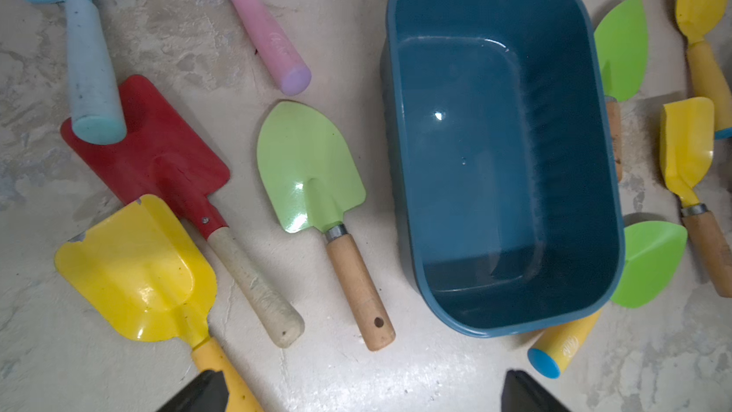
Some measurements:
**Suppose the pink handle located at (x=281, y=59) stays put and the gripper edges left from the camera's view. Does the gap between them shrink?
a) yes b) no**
a

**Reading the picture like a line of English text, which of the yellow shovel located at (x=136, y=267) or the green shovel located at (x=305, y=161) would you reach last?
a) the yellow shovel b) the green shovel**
b

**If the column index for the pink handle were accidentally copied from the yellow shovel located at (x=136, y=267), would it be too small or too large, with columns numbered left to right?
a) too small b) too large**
a

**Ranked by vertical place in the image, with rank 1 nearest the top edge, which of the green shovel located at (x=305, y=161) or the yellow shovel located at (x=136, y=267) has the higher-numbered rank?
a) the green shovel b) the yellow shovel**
b

